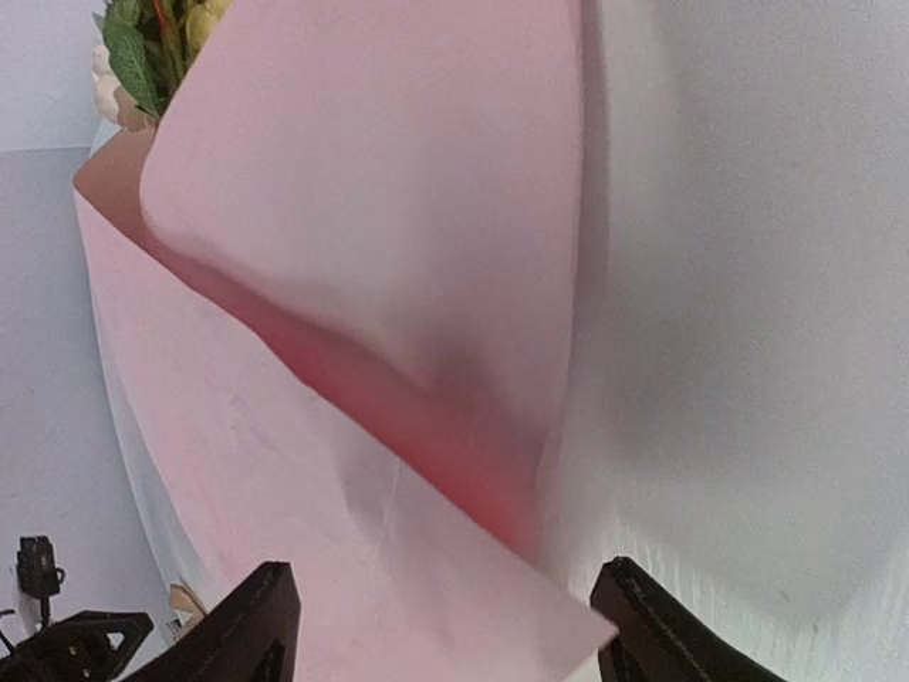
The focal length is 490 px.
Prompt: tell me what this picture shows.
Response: a close-up from a gripper's camera of soft pink sheets of cloth or paper with a reddish fold between them, next to a pale surface, with black gripper fingers at the bottom.

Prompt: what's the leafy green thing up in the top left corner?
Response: it looks like some kind of plant, real or fake, with green leaves.

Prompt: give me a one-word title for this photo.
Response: pink

Prompt: Distance between end-effector fingertips and the spot at pixel (149, 41) (inches)?
Response: 7.3

